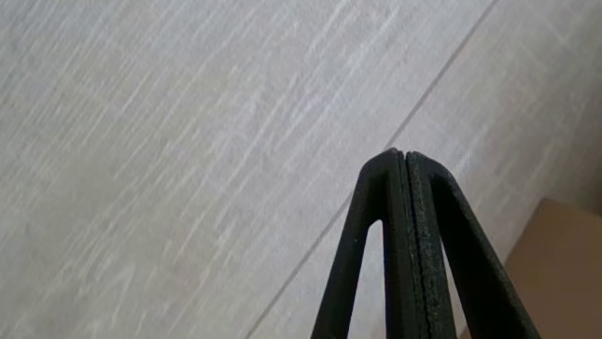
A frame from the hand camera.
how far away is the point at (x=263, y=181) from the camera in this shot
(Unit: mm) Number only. 306
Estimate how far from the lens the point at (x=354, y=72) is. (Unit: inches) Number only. 12.0
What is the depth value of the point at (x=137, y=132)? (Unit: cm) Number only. 29.1
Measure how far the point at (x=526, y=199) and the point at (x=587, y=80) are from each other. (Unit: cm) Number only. 7.4
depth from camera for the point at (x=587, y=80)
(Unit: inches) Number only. 12.9
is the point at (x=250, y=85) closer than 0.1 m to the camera No
